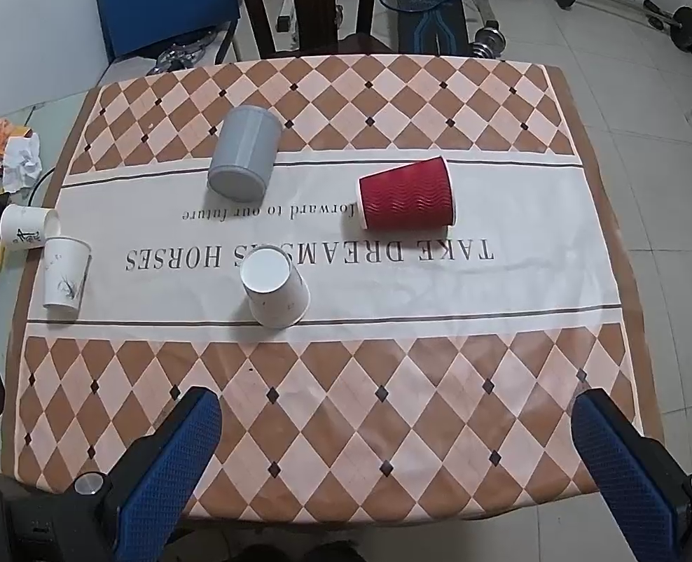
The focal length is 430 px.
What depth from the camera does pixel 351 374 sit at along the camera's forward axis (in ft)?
1.540

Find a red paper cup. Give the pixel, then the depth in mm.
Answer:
(406, 203), 478 mm

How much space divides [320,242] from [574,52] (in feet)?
6.543

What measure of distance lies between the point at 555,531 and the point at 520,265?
0.921 meters

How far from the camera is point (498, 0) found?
1899mm

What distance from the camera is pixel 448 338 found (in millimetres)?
481

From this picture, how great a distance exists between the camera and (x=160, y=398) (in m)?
0.465

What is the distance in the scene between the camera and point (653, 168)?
1433 mm

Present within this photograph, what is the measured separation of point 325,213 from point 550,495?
1.442 ft

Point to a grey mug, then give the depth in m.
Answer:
(244, 152), 0.498 m

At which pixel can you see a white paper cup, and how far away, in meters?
[275, 287], 0.420 meters

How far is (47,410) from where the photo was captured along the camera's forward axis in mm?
457

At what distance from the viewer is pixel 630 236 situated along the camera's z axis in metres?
1.309

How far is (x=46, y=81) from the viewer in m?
0.854

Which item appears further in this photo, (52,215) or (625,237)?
(625,237)

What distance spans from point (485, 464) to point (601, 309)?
9.75 inches

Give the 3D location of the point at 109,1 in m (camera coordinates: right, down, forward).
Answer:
(-0.777, -0.858, 0.995)

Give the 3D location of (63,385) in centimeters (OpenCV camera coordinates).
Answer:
(-37.7, 13.9, 47.0)

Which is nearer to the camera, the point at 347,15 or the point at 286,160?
the point at 286,160

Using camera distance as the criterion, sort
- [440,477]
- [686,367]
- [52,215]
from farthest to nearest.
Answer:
[686,367], [52,215], [440,477]
